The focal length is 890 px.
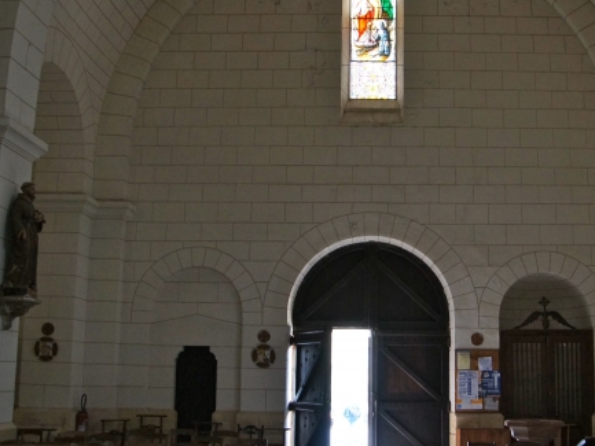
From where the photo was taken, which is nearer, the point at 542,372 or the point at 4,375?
the point at 4,375

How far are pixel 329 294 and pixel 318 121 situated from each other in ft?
7.79

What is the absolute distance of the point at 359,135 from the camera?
39.5 feet

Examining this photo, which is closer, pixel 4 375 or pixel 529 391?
pixel 4 375

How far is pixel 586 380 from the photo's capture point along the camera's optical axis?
1184 centimetres

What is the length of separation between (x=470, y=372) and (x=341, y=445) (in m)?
3.41

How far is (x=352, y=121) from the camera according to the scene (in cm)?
1207

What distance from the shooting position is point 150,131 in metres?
12.3

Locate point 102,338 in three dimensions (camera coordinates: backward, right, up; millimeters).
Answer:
(-11850, -2514, -1494)

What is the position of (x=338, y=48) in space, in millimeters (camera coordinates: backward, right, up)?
(-12181, 563, 2379)

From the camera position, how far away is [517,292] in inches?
496

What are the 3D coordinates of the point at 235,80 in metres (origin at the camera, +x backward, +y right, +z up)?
(-12.27, -0.83, 1.94)

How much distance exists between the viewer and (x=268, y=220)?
472 inches

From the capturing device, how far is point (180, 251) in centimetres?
1206

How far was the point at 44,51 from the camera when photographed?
994 cm

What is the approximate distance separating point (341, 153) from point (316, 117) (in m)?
0.60

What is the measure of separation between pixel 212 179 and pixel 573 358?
18.0 feet

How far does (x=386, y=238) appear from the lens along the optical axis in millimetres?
11873

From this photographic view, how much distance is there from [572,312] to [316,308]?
3569mm

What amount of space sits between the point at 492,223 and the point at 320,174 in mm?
2380
